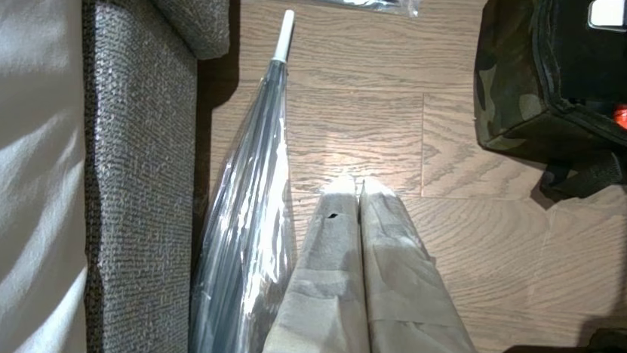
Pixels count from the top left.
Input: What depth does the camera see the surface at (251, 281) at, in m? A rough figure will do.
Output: 0.54 meters
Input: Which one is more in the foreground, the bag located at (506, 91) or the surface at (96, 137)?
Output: the surface at (96, 137)
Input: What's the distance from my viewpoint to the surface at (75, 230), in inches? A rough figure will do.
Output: 10 inches
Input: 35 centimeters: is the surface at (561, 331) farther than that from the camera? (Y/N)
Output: Y
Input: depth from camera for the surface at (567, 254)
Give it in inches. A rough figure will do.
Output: 24 inches
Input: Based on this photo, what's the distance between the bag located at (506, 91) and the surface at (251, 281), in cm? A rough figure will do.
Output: 34 centimeters
